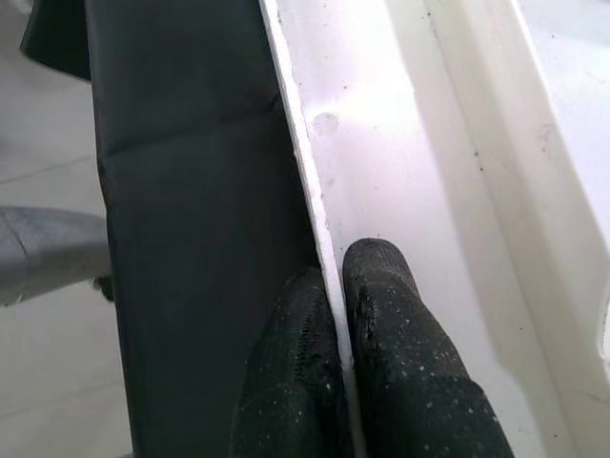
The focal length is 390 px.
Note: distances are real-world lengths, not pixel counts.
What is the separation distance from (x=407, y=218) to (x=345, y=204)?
22mm

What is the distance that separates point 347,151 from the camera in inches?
5.51

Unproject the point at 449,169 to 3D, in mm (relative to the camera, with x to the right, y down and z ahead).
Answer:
(52, -20, 139)

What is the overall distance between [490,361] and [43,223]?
442 mm

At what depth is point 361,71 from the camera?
0.152 m

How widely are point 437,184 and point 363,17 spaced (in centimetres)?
7.9

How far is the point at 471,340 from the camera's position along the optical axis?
0.397ft

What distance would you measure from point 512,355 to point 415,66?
0.112m

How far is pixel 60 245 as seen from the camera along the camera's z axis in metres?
0.414

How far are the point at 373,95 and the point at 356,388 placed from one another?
11.5 centimetres

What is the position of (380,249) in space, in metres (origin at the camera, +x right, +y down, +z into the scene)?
(0.020, 0.007, 0.101)

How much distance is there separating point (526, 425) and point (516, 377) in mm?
13

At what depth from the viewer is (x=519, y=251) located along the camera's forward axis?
0.128 meters

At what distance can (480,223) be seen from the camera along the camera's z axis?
0.437 feet

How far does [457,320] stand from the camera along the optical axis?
0.404ft

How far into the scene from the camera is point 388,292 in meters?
0.071

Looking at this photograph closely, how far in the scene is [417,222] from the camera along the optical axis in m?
0.133

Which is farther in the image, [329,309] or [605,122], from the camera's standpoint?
[605,122]

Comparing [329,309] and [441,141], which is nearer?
[329,309]

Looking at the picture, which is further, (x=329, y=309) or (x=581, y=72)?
(x=581, y=72)

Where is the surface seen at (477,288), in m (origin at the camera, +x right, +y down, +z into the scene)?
(0.057, 0.021, 0.127)
